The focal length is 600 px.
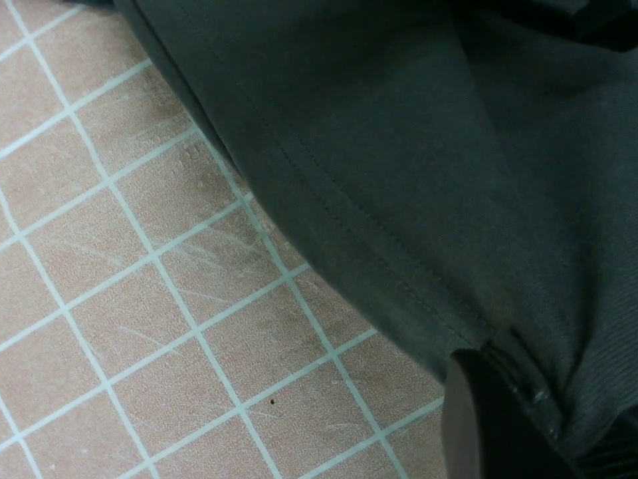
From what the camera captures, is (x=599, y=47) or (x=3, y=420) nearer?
(x=599, y=47)

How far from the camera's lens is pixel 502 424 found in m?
0.09

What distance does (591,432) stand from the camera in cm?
9.3

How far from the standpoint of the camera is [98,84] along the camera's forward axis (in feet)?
0.90

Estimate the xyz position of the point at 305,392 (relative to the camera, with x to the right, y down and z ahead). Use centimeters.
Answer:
(-0.6, 6.8, 26.4)

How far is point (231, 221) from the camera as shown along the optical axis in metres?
0.27

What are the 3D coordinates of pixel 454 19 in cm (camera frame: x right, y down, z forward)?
(5.7, -9.3, 26.2)

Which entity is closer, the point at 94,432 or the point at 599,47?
the point at 599,47

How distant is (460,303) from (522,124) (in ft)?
0.26

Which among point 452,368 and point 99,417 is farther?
point 99,417

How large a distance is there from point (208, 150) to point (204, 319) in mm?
77

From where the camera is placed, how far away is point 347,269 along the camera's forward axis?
0.671 feet

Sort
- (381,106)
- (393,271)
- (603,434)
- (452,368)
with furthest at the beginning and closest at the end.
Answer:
(381,106), (393,271), (452,368), (603,434)

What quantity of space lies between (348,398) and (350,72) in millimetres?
138

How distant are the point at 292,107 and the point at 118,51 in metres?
0.10

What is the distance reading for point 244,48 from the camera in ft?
0.83

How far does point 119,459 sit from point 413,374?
5.39 inches

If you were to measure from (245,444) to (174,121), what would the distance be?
149 millimetres

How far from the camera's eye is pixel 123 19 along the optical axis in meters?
0.28

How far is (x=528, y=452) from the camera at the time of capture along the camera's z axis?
8.6 centimetres

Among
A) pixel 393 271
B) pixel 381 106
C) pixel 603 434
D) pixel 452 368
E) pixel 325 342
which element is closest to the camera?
pixel 603 434

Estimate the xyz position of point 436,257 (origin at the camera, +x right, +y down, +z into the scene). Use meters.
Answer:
(0.036, 0.006, 0.185)

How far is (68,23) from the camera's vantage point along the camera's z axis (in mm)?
275
